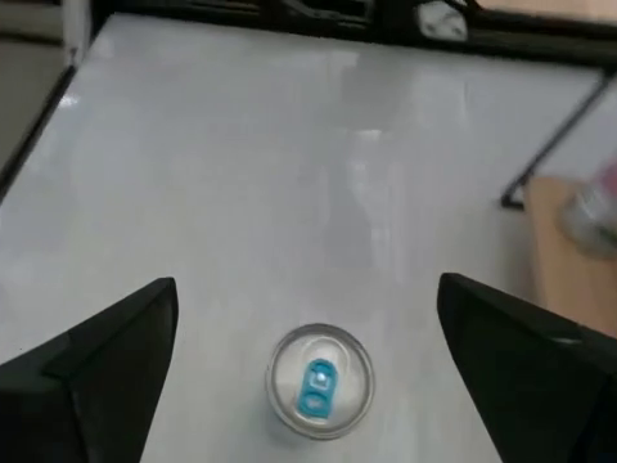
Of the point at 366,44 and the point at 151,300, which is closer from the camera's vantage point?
the point at 151,300

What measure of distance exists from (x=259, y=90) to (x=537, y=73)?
347 mm

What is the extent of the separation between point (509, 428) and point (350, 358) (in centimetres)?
12.6

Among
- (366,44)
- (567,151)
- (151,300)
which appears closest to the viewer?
(151,300)

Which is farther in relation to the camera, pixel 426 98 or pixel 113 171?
pixel 426 98

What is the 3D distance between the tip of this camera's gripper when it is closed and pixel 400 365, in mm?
260

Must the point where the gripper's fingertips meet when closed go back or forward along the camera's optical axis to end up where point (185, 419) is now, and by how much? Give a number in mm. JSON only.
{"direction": "forward", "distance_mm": 195}

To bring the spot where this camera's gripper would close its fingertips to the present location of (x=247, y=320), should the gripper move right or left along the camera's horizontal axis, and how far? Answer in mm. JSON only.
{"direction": "left", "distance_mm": 52}

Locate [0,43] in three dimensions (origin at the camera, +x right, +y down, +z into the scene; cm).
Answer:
(-42.1, -25.8, 53.0)

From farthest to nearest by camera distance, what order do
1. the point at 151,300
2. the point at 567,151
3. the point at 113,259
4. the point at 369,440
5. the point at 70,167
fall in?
1. the point at 567,151
2. the point at 70,167
3. the point at 113,259
4. the point at 369,440
5. the point at 151,300

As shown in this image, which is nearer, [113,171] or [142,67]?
[113,171]

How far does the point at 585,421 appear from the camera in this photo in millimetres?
68

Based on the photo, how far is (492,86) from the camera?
1.720 ft

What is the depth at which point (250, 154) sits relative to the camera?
1.428 ft

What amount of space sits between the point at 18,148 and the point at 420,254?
424mm

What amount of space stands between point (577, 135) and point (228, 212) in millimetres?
398

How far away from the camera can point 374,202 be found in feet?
1.375

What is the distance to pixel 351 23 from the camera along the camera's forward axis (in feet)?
1.777

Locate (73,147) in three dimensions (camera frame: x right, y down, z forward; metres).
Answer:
(-0.248, -0.089, 0.420)

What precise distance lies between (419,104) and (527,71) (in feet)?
0.529

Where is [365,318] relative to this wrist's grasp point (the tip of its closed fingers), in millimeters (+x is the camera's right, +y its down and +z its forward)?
(47, 55, 250)

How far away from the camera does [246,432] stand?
0.305m

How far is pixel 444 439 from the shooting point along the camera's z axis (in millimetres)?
319

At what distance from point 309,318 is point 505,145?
29.6cm

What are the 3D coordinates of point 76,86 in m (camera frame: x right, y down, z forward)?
(-0.272, -0.170, 0.465)

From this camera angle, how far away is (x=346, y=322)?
0.356 metres

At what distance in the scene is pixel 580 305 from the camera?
333 millimetres
